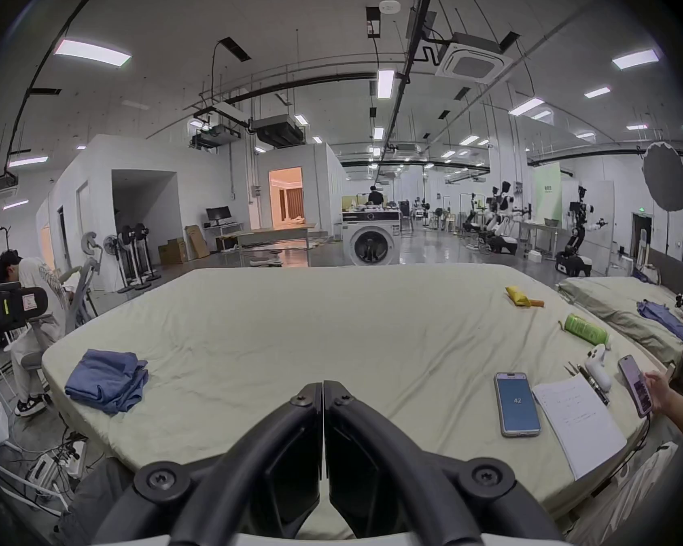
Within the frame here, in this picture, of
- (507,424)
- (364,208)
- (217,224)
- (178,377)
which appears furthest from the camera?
(217,224)

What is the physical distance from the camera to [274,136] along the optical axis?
18.503ft

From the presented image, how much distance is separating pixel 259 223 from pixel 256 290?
22.476 ft

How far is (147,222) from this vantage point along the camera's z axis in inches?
187.20

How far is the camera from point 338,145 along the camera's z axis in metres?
8.048

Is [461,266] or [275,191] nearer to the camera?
[461,266]

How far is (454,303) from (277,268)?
916 millimetres

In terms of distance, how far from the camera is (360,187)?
8.136 metres

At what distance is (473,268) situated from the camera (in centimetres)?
109.0

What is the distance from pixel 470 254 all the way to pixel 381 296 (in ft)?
14.545

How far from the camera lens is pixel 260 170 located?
6.914 meters

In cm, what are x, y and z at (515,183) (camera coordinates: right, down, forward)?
(531.3, -278.2, 541.0)

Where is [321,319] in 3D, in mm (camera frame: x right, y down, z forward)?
(-58, 135, 660)

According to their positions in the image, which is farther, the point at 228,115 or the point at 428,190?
the point at 428,190

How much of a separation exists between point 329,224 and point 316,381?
703.0 cm

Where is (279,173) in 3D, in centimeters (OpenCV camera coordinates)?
(-201.9, -335.6, 709.3)

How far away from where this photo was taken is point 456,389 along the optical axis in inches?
14.13

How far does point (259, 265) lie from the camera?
11.427 ft

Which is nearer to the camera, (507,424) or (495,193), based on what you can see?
(507,424)

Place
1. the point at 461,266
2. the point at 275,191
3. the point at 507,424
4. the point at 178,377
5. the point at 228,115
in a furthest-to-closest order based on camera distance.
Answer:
the point at 275,191
the point at 228,115
the point at 461,266
the point at 178,377
the point at 507,424

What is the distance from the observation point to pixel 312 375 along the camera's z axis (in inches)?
16.98

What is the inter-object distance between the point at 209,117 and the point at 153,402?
6903 mm

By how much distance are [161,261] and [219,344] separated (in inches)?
242.18
